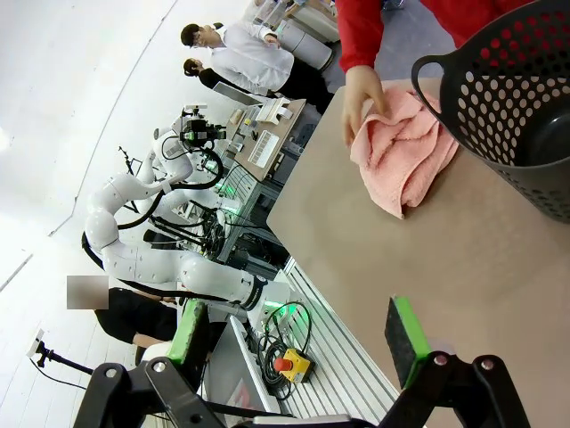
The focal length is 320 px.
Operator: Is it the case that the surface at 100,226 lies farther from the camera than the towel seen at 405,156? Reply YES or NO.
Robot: YES
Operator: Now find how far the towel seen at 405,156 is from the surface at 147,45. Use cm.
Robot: About 346 centimetres
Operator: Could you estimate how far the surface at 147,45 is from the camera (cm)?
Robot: About 296 centimetres
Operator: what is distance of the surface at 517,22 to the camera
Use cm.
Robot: About 28 centimetres
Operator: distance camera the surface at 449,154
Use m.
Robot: About 0.56 metres
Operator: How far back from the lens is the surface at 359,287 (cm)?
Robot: About 64 centimetres
